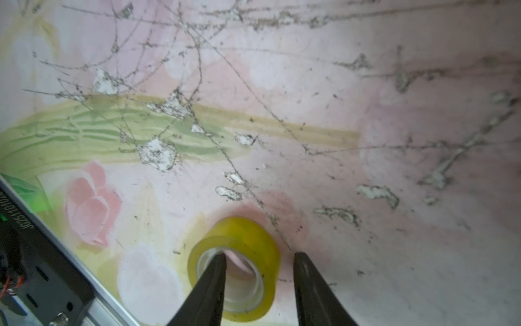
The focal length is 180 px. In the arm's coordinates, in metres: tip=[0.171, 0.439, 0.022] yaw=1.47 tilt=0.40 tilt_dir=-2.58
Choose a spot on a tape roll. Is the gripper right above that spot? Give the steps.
Tape roll: at (237, 237)
Where the gripper would land: (258, 264)
Offset right in the picture ≈ -0.010 m
Offset up in the picture ≈ 0.016 m
Picture right, in the arm's axes = (cos(yaw), sin(yaw)) = (cos(1.47), sin(1.47)) = (0.101, 0.995)
Picture up, in the arm's axes = (-sin(yaw), cos(yaw)) = (-0.995, 0.101)
Move = offset right × picture right + offset up × picture up = -0.010 × (0.101, 0.995) + 0.016 × (-0.995, 0.101) = (-0.017, -0.008) m
New position = tip + move = (0.171, 0.439) + (-0.017, -0.008) = (0.154, 0.431) m
Length of the move = √((-0.017)² + (-0.008)²) = 0.019 m
Lined up (within 0.02 m)? 0.019 < 0.02, so yes
